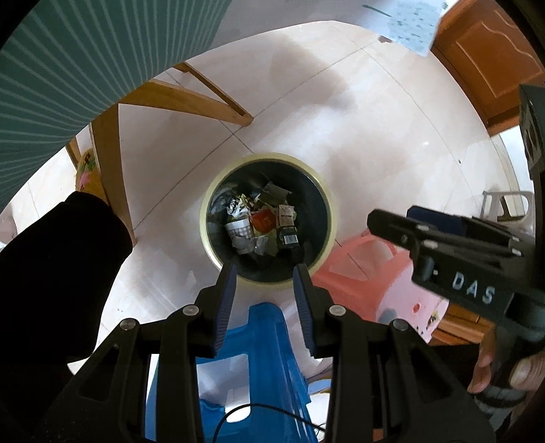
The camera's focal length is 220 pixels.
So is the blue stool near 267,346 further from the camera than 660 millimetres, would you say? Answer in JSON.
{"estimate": false}
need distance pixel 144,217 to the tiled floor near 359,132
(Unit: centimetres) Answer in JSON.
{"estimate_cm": 84.8}
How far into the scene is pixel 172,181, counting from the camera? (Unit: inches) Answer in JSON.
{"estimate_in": 25.7}
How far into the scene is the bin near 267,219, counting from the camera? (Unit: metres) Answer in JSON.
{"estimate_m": 0.557}
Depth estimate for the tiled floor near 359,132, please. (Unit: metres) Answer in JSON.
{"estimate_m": 0.742}
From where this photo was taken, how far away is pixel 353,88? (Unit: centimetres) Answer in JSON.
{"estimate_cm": 75.2}
